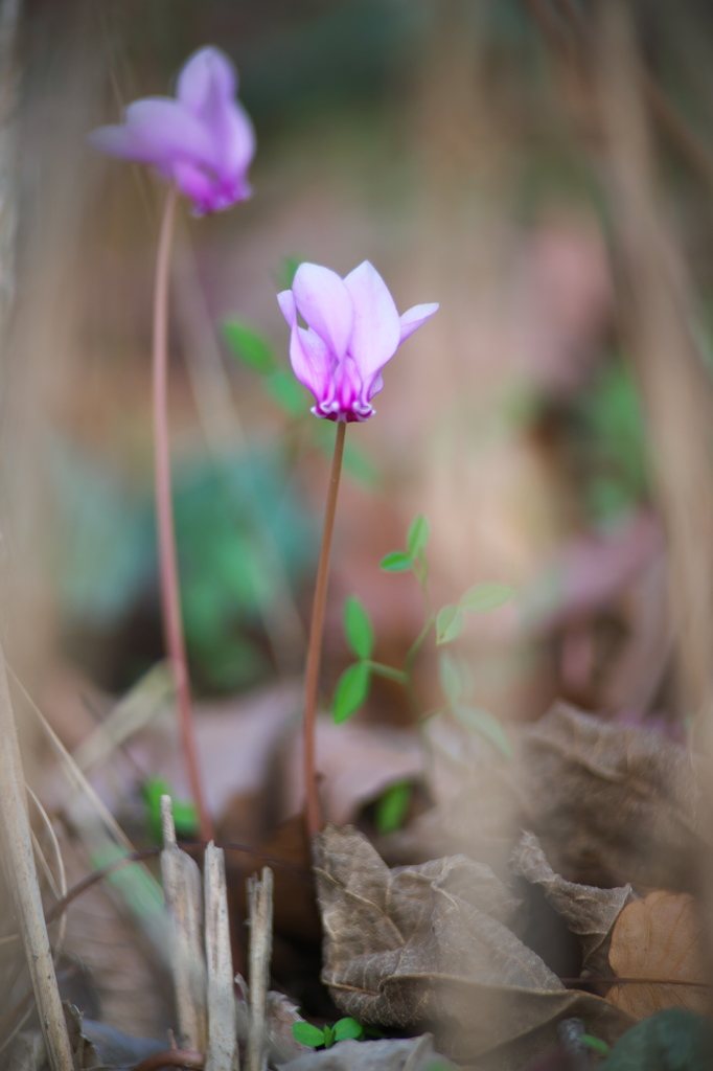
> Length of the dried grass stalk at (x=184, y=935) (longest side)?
3.6 centimetres
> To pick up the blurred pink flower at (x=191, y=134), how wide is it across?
2.4 centimetres
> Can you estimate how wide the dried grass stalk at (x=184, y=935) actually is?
0.4 centimetres
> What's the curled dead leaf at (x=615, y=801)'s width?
3.4 centimetres
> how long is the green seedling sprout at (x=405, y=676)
4.9 centimetres
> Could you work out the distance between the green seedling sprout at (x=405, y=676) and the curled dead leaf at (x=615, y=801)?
3.9 centimetres
